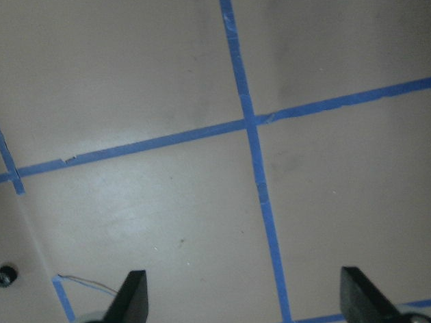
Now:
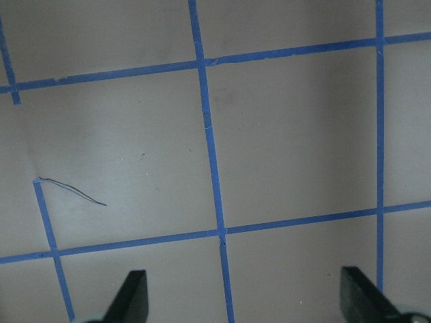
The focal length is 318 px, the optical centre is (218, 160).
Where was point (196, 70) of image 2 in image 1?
[244, 131]
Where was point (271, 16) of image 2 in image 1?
[347, 48]
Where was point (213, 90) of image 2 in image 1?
[269, 155]
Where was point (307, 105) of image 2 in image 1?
[402, 163]
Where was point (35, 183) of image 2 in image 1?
[54, 281]
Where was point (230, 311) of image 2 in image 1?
out of view
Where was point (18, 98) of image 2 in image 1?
[21, 186]
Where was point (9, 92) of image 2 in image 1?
[10, 180]
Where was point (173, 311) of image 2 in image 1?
out of view
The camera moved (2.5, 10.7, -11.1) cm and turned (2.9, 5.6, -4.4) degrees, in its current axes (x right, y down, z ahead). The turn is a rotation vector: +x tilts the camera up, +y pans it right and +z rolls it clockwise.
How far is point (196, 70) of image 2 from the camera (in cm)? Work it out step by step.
In image 1: (244, 131)
Lens distortion: small
Corrected for the turn = (244, 131) rotated by (-2.9, -5.6, 4.4) degrees = (214, 148)
Disparity in y = 148 - 70 = 78 px
Pixels from centre = 148 - 160 = -12 px
Depth = (focal length * move down - pixels from centre * move ahead) / disparity = (318 * 10.7 - (-12) * (-11.1)) / 78 = (3402.6 - 133.2) / 78 = 3269.4 / 78 = 41.9 cm
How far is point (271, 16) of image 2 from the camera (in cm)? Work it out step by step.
In image 1: (347, 48)
Lens distortion: small
Corrected for the turn = (347, 48) rotated by (-2.9, -5.6, 4.4) degrees = (318, 78)
Disparity in y = 78 - 16 = 62 px
Pixels from centre = 78 - 160 = -82 px
Depth = (focal length * move down - pixels from centre * move ahead) / disparity = (318 * 10.7 - (-82) * (-11.1)) / 62 = (3402.6 - 910.2) / 62 = 2492.4 / 62 = 40.2 cm
